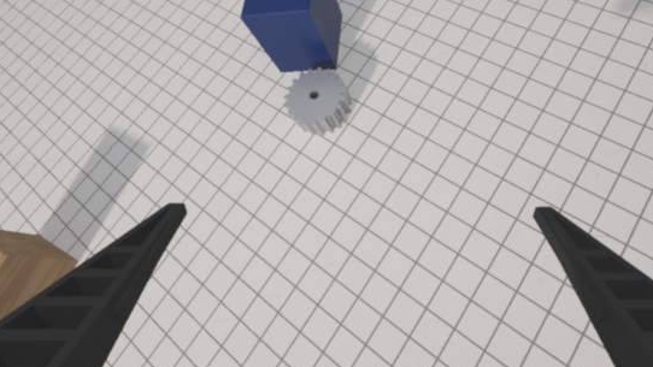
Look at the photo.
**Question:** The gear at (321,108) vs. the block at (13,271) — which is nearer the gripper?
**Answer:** the gear

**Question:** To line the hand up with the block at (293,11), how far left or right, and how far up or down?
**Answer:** left: 34 mm and up: 39 mm

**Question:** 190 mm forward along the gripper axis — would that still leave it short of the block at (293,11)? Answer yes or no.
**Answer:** no

